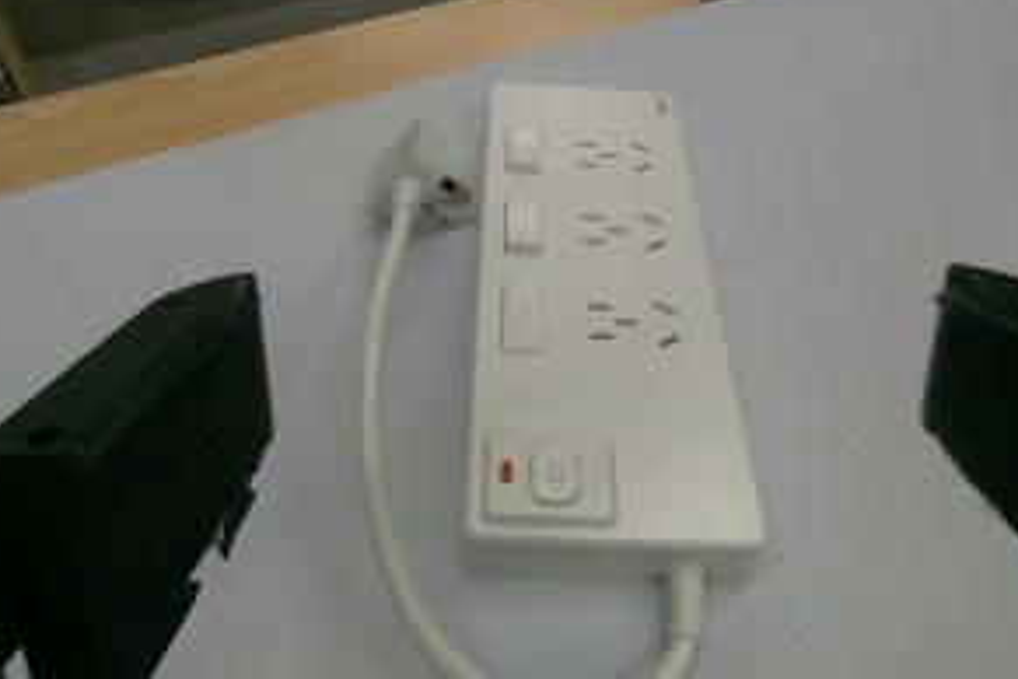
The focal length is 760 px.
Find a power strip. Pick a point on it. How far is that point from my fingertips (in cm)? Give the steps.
Where the fingertips would meet: at (583, 309), depth: about 11.4 cm
Power strip: at (606, 477), depth: about 22.0 cm
Forward = object depth - fingertip depth = 22.0 - 11.4 = 10.6 cm
Right of the fingertips: about 1.6 cm
Down from the fingertips: about 5.6 cm
Straight-line distance = sqrt(forward^2 + right^2 + down^2) = sqrt(10.6^2 + 1.6^2 + 5.6^2) = 12.1 cm
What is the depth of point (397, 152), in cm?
31.3
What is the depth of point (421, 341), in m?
0.280
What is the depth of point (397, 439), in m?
0.253
